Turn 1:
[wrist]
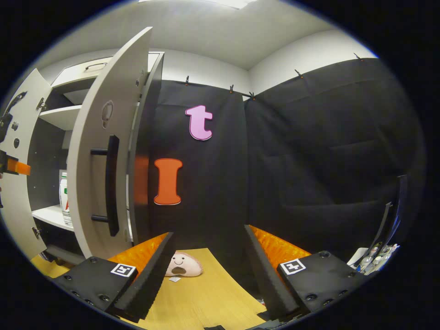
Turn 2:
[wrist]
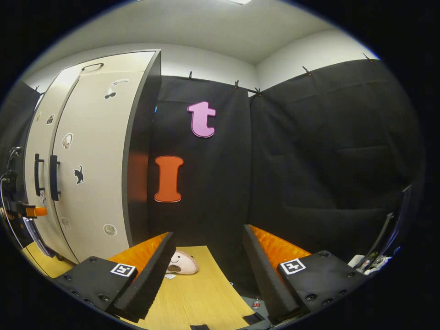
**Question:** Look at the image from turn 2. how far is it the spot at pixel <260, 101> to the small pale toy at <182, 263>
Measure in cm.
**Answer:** 143.8

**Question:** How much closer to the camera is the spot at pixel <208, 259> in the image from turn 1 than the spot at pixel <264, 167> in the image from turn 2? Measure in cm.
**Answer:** 34.6

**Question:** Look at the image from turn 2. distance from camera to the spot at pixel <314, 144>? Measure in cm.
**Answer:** 75.5

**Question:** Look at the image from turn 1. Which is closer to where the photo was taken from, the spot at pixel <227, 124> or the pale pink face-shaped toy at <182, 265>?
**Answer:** pale pink face-shaped toy at <182, 265>

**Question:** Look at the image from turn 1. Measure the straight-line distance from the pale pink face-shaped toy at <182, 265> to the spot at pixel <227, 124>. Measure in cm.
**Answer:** 108.1

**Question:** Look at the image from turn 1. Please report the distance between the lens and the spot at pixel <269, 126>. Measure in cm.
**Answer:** 107.1

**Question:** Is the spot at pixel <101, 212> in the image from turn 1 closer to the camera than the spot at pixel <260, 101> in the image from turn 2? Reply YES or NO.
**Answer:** YES

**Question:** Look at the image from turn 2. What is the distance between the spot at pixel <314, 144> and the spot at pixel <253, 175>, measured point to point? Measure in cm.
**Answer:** 54.7

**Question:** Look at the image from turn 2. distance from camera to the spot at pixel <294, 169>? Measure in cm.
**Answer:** 87.1

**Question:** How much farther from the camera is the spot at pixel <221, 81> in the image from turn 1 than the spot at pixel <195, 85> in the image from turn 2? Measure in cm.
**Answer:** 80.8

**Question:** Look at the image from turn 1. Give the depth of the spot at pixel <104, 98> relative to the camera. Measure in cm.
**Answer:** 14.8

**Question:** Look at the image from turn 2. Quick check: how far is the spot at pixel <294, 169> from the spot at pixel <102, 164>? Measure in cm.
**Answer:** 98.7

